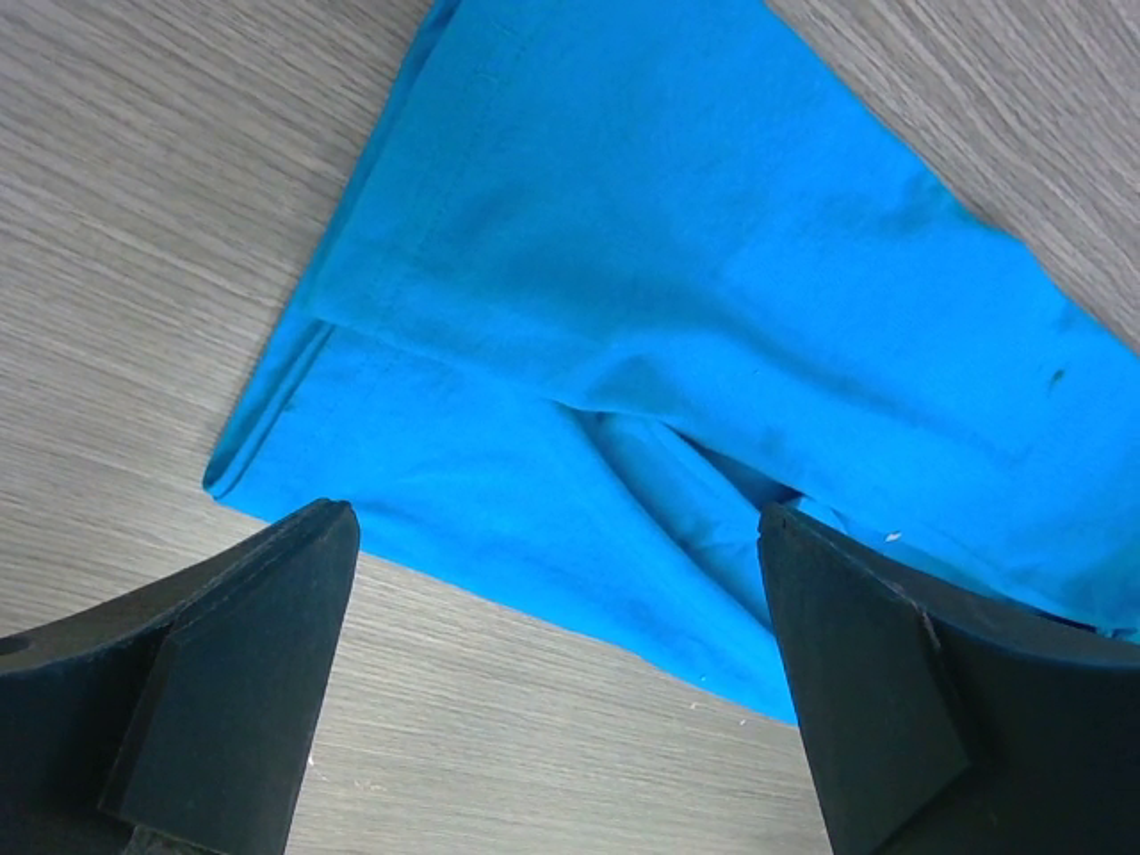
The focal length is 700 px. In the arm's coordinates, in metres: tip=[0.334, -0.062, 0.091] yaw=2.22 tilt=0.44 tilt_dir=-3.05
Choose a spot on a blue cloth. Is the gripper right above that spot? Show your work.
Blue cloth: pixel (635, 293)
Where the gripper would land: (497, 375)
Gap right in the image ~ 0.039 m
Gap up in the image ~ 0.025 m
Image right, in the arm's axes = (cos(yaw), sin(yaw)) = (cos(2.22), sin(2.22)) = (-0.605, 0.797)
Image up, in the arm's axes = (-sin(yaw), cos(yaw)) = (-0.797, -0.605)
Move = gap right * image right + gap up * image up = 0.039 * (-0.605, 0.797) + 0.025 * (-0.797, -0.605) = (-0.044, 0.016) m
New position = tip + move = (0.334, -0.062) + (-0.044, 0.016) = (0.290, -0.046) m
Distance to move = sqrt((-0.044)**2 + 0.016**2) = 0.047 m
Lined up (within 0.02 m)? 0.047 >= 0.02, so no
